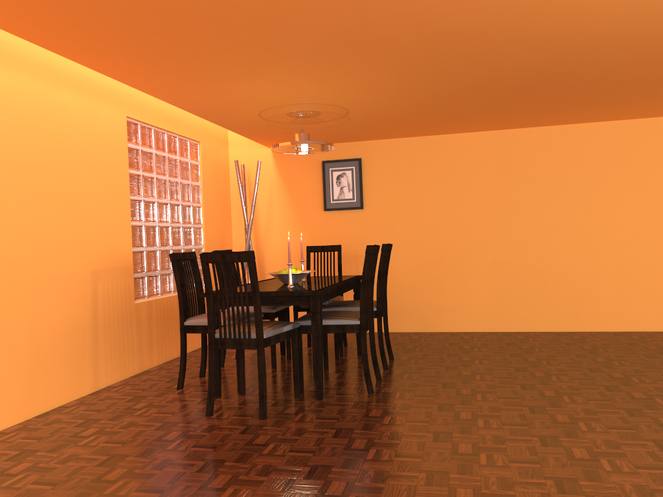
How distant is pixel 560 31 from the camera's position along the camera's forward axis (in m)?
2.53

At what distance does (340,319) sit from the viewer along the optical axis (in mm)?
3122

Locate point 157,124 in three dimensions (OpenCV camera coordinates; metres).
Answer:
(-1.27, -0.91, 4.19)

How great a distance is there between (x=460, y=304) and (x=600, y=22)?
2903 millimetres

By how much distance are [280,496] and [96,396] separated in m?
1.82

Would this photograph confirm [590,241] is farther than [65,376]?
Yes

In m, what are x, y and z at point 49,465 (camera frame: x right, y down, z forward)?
(-1.10, 0.85, 2.24)

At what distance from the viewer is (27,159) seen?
2933mm

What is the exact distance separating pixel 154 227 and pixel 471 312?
2706 mm

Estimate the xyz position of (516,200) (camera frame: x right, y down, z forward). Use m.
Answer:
(1.56, -0.40, 4.84)

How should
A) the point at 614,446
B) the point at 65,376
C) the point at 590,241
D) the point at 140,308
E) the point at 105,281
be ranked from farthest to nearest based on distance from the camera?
the point at 590,241, the point at 140,308, the point at 105,281, the point at 65,376, the point at 614,446

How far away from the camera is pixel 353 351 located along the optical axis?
14.1ft

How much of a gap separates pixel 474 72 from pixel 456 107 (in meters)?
0.83

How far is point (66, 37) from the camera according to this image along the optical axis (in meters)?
2.36

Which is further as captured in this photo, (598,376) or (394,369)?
(394,369)

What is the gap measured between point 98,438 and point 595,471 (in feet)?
6.62

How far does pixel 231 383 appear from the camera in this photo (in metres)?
3.45

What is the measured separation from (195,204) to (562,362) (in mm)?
3042

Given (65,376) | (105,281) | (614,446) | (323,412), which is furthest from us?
(105,281)

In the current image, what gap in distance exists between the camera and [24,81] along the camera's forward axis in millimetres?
2931

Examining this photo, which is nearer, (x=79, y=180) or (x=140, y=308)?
(x=79, y=180)

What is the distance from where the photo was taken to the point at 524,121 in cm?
452

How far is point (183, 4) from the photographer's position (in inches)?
82.5
